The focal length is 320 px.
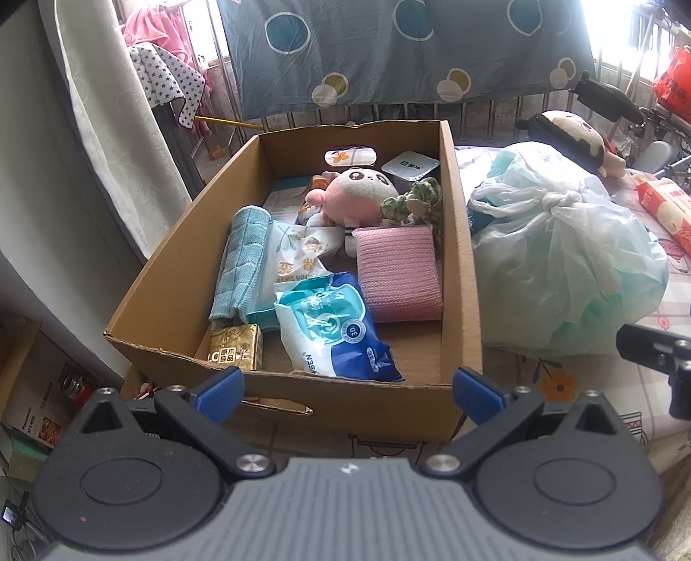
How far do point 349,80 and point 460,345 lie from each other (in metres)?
1.514

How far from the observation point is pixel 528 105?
126.1cm

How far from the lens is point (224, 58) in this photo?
122.3cm

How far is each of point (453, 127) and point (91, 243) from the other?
5.346 ft

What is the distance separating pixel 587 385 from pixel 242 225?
0.411 m

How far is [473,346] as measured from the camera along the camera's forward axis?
16.6 centimetres

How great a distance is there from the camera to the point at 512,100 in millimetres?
1268

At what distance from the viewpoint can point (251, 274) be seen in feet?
1.079

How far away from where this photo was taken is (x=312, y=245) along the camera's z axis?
1.159 ft

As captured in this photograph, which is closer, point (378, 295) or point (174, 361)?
point (174, 361)

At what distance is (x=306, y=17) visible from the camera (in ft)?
3.414

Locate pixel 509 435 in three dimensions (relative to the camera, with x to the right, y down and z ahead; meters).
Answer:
(0.040, 0.035, 0.067)

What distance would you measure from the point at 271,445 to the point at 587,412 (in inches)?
10.56

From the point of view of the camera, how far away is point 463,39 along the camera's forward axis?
3.389ft

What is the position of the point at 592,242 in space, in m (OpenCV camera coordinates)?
(0.175, -0.037, 0.180)

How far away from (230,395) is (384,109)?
5.397 feet

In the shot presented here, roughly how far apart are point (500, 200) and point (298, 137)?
0.329 meters

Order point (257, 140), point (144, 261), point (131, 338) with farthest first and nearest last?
point (144, 261), point (257, 140), point (131, 338)

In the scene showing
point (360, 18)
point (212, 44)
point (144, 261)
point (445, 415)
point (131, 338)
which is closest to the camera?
point (445, 415)

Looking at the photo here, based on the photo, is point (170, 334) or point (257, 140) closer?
point (170, 334)

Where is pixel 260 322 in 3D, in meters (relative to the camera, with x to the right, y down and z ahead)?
(-0.089, 0.029, 0.318)

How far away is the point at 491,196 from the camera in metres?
0.254

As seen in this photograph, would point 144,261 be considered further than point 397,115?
No
